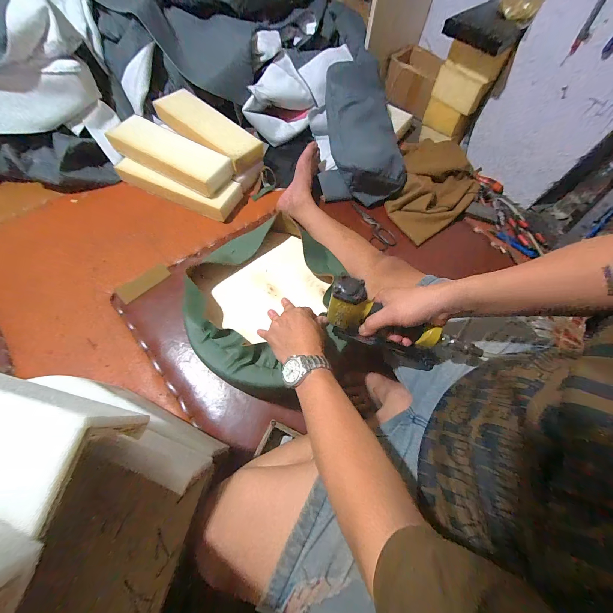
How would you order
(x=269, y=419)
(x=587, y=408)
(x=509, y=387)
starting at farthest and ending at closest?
1. (x=269, y=419)
2. (x=509, y=387)
3. (x=587, y=408)

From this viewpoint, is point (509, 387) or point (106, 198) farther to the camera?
point (106, 198)

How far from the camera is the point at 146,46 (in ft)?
2.53

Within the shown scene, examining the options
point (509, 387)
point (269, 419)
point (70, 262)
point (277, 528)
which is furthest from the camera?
point (70, 262)

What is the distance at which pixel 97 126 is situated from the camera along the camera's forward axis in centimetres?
79.4

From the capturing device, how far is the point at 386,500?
23.8 cm

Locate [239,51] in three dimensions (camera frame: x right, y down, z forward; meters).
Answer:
(-0.208, -0.784, 0.822)

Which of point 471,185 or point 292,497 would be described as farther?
point 471,185

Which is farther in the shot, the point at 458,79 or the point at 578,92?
the point at 458,79

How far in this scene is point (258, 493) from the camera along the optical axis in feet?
1.19

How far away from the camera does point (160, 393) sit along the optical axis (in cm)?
61.4

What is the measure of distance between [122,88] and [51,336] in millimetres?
791

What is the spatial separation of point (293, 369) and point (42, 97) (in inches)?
38.49

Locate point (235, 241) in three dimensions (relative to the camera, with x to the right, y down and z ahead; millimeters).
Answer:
(-155, -142, 580)

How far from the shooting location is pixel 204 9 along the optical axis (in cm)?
80.5

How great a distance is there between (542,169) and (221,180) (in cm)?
95.9

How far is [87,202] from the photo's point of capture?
0.81 meters

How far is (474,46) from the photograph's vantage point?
0.71 m

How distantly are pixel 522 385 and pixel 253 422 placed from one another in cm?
50.5

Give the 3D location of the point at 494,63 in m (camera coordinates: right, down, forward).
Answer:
(0.509, -0.657, 0.722)

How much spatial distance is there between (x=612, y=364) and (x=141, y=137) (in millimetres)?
1056

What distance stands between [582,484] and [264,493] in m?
0.33

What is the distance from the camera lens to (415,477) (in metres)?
0.35
